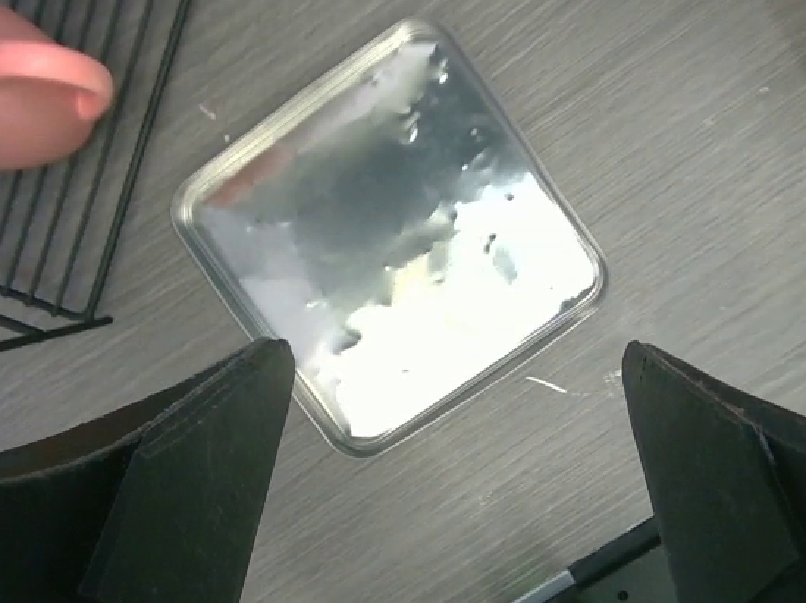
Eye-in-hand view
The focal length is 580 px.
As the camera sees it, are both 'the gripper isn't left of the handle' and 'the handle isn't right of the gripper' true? Yes
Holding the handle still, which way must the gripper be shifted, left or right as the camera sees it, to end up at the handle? Left
